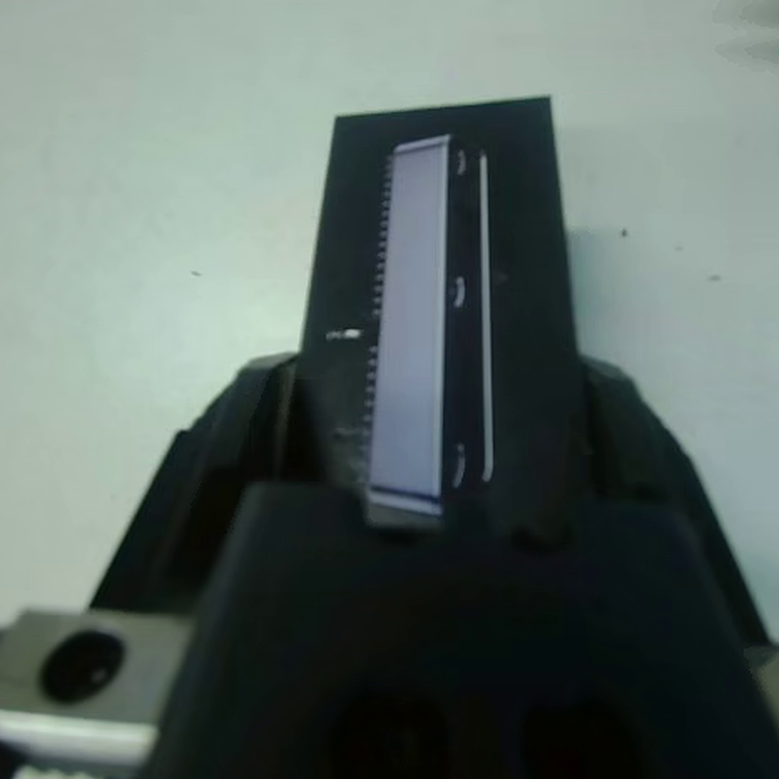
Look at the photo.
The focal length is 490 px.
the lid @ (427, 285) est. width (centimetres) ... 5.5
the lid @ (427, 285) z distance from camera (centimetres) ... 10.4
